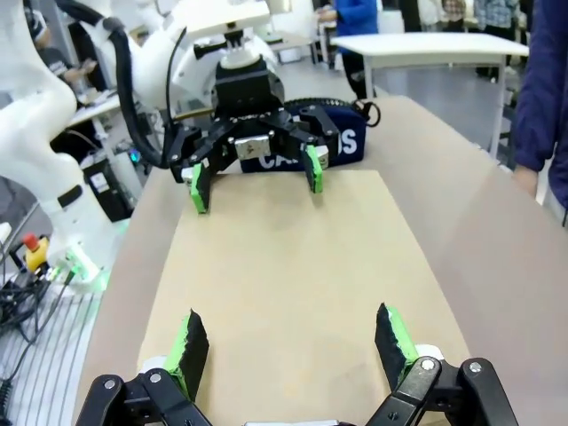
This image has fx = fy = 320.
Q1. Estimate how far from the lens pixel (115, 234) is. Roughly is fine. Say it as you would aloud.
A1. Sixty-three centimetres

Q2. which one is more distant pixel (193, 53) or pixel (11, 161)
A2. Pixel (11, 161)

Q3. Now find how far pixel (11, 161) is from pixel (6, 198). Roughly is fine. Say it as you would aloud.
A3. Three hundred sixteen centimetres

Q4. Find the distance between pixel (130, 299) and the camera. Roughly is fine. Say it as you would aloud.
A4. Thirty-five centimetres

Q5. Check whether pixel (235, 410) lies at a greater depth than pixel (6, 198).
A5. No

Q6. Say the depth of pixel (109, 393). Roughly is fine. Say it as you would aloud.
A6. Eight centimetres

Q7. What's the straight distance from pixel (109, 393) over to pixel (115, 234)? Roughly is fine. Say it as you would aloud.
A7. Sixty-three centimetres

